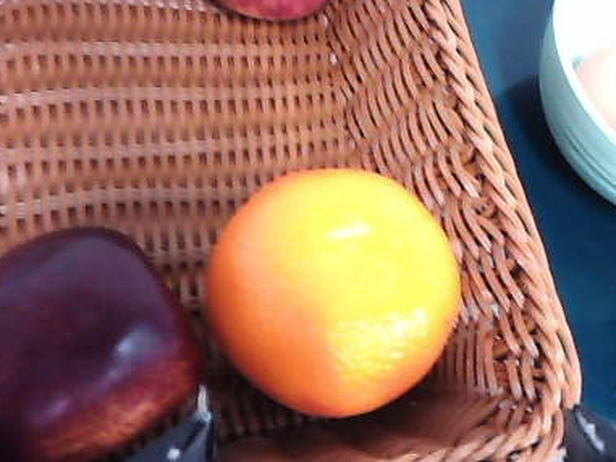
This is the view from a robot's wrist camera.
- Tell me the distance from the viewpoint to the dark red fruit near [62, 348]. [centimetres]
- That's 18.7 cm.
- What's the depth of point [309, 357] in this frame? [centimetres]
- I'd estimate 20.3 cm.
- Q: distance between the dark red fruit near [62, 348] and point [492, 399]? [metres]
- That's roughly 0.125 m.
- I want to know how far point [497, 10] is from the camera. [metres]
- Close to 0.361 m.
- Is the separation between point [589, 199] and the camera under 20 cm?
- No.
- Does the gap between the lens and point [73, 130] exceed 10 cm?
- Yes.
